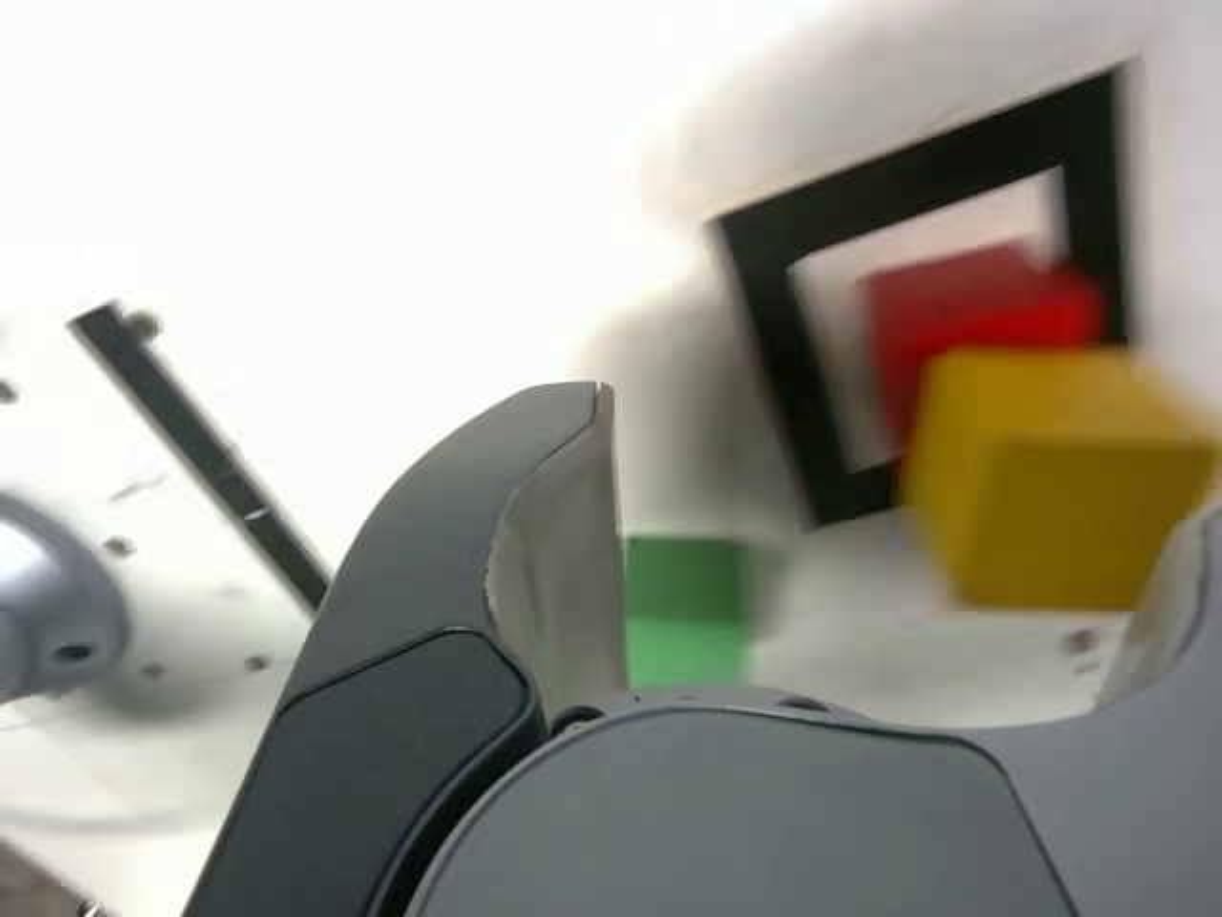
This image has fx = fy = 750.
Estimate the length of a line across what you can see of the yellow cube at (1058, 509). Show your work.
True size ≈ 5.3 cm
Opposite edges: (1058, 352), (1058, 608)
Size in the image = 608 − 352 = 256 px
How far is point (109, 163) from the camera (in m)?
0.199
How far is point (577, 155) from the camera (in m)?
0.186
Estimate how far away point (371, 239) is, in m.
0.203
